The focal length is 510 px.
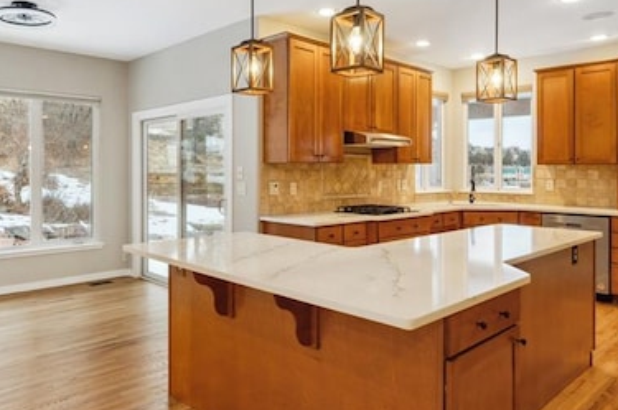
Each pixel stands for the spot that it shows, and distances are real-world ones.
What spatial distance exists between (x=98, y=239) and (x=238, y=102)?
2597 mm

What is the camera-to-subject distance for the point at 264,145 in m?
4.52

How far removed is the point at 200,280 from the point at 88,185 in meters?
3.83

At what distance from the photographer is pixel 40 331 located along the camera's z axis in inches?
154

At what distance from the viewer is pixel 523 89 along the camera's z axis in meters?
6.40

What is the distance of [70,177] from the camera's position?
220 inches

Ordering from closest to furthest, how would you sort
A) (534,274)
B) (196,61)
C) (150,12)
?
(534,274), (150,12), (196,61)

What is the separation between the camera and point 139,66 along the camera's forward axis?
18.8 feet

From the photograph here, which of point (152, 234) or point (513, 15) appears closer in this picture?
point (513, 15)

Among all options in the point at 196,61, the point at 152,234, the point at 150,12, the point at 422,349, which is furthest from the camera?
the point at 152,234

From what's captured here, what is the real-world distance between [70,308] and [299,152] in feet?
8.49

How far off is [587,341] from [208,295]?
8.35 ft

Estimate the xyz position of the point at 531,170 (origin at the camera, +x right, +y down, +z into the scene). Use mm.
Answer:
(2641, -438, 6495)

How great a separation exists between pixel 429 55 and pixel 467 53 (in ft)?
1.40

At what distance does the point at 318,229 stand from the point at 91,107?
10.8ft

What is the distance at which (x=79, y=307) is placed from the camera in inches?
183

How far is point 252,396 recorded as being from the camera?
244 centimetres

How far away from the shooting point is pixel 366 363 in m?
1.97

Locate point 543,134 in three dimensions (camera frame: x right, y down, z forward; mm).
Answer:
(2572, -810, 5998)

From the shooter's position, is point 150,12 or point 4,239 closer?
point 150,12

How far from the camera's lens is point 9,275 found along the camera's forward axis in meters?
5.04

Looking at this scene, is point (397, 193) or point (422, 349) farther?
point (397, 193)

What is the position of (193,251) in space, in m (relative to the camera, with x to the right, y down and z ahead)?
(-0.59, 0.23, 2.53)
